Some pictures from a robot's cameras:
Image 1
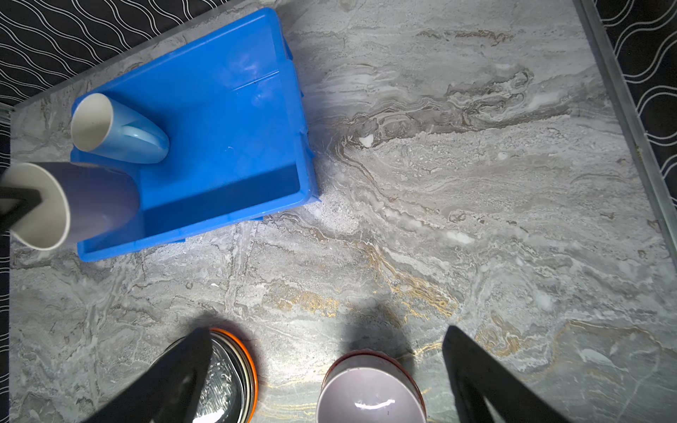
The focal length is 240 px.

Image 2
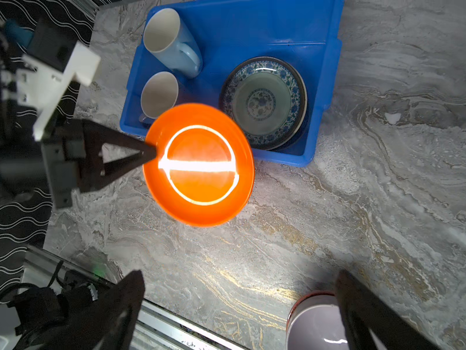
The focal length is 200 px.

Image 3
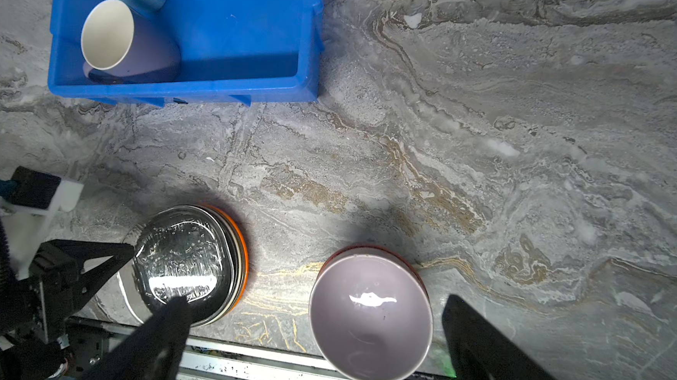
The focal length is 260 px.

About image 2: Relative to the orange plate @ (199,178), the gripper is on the right.
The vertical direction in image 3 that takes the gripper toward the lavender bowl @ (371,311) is down.
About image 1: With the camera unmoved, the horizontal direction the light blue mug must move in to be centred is right.
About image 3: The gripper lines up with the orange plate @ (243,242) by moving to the left.
